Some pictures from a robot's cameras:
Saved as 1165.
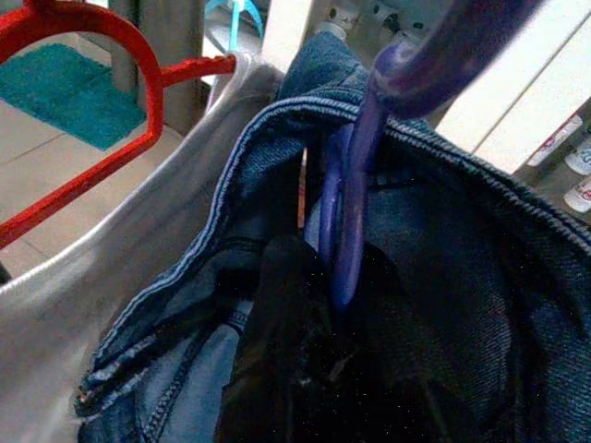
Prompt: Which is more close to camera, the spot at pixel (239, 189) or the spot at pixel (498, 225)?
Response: spot at pixel (498, 225)

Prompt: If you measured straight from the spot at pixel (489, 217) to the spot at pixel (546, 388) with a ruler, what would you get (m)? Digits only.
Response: 0.04

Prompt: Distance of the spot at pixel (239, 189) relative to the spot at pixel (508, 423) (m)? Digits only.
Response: 0.09

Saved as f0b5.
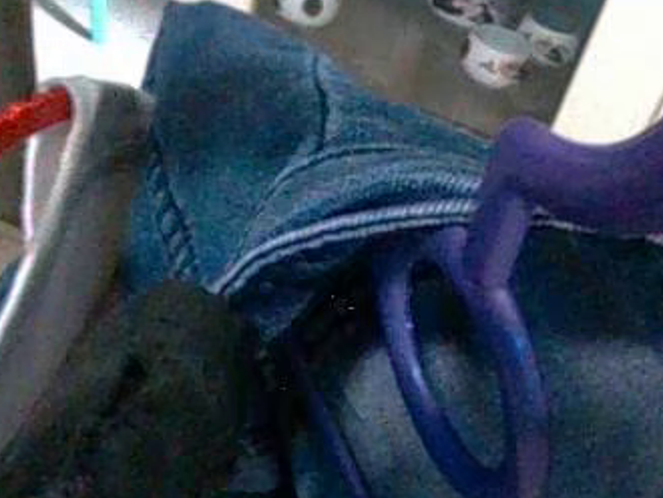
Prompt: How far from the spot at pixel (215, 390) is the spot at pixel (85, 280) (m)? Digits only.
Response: 0.07

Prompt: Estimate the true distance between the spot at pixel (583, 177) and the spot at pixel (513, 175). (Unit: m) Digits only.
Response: 0.01

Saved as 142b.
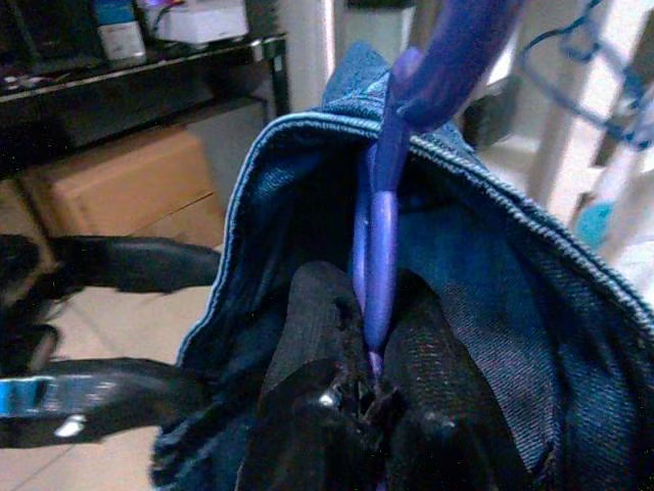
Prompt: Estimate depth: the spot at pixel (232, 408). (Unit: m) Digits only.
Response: 0.14

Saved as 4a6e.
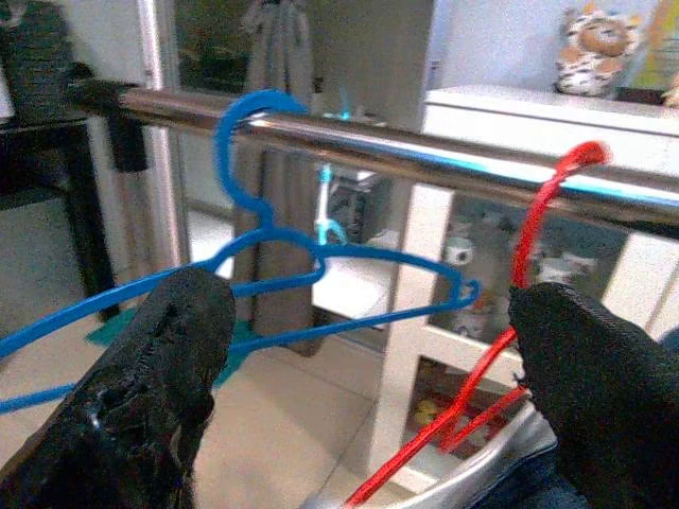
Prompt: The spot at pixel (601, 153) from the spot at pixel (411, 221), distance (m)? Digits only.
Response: 0.56

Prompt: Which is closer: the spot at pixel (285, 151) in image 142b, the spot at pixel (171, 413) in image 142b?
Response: spot at pixel (285, 151) in image 142b

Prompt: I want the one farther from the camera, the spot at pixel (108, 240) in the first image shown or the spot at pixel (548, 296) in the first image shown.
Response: spot at pixel (108, 240) in the first image shown

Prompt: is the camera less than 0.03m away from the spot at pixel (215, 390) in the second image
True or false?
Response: false

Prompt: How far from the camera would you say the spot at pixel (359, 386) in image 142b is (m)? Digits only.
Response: 0.06

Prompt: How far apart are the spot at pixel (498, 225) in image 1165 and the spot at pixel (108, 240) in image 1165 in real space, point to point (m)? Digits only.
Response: 0.14

